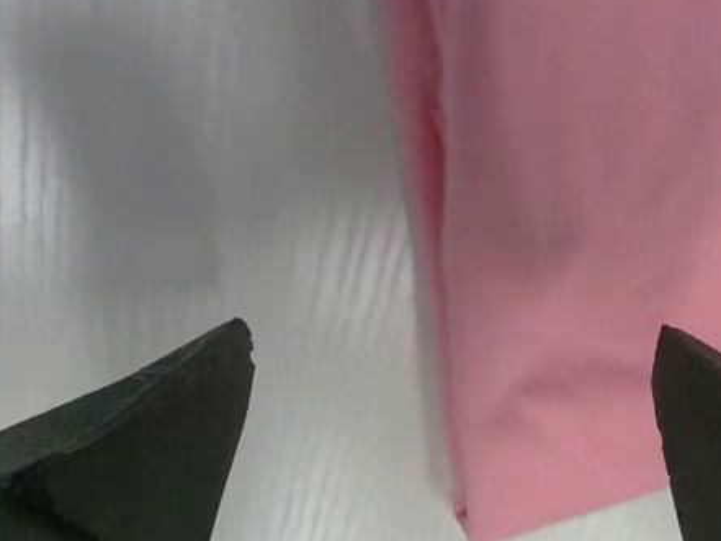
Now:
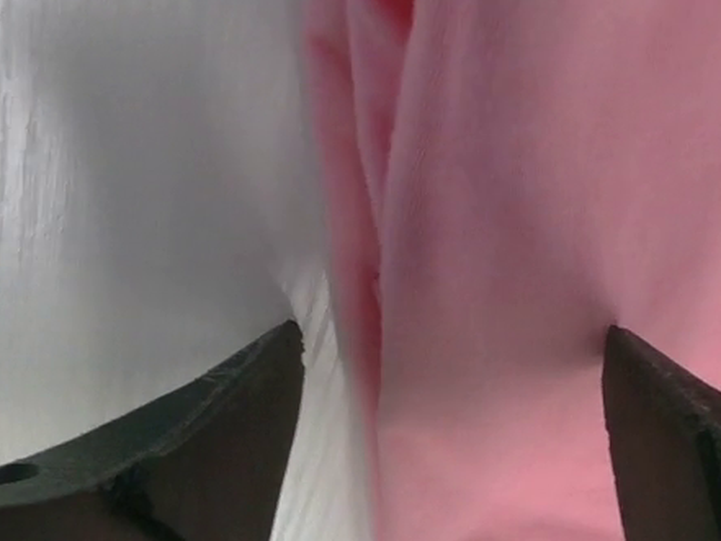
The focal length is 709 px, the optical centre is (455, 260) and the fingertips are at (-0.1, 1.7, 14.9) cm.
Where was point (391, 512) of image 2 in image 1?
[456, 348]
